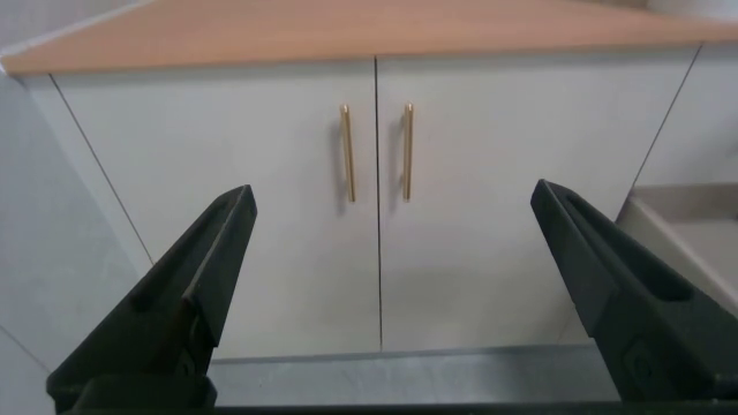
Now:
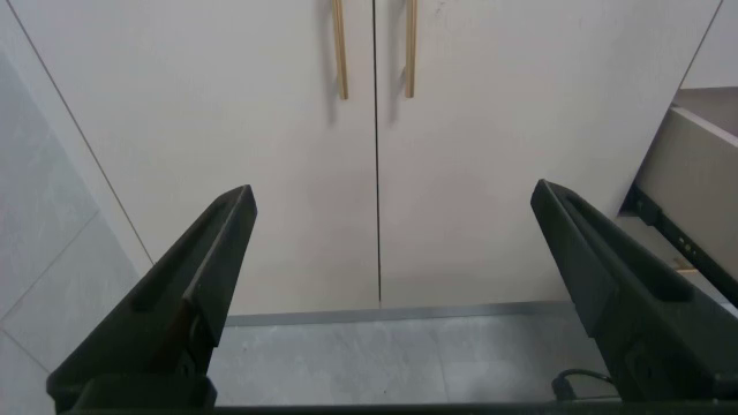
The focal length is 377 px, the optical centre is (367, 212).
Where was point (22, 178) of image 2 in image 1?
[83, 266]
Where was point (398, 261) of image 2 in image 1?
[397, 314]
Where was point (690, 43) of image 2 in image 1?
[640, 153]
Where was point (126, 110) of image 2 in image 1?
[167, 205]
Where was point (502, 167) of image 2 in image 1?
[486, 243]
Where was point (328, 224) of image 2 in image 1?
[335, 286]
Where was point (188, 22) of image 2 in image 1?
[223, 143]
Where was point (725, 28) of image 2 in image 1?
[668, 143]
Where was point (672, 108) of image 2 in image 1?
[630, 197]
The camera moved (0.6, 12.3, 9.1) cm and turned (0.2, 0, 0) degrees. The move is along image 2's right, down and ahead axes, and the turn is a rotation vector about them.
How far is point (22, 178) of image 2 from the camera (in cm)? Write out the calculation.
In image 1: (83, 266)
Lens distortion: small
Corrected for the turn = (83, 266) rotated by (-0.2, 0, 0) degrees = (83, 267)
Disparity in y = 267 - 178 = 89 px
Pixels from centre = 267 - 212 = 55 px
Depth = (focal length · move down - pixels from centre · move ahead) / disparity = (377 · 12.3 - 55 · 9.1) / 89 = (4637.1 - 500.5) / 89 = 4136.6 / 89 = 46.5 cm
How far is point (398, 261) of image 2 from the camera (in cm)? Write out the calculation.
In image 1: (397, 314)
Lens distortion: small
Corrected for the turn = (397, 314) rotated by (-0.2, 0, 0) degrees = (397, 315)
Disparity in y = 315 - 261 = 54 px
Pixels from centre = 315 - 212 = 103 px
Depth = (focal length · move down - pixels from centre · move ahead) / disparity = (377 · 12.3 - 103 · 9.1) / 54 = (4637.1 - 937.3) / 54 = 3699.8 / 54 = 68.5 cm
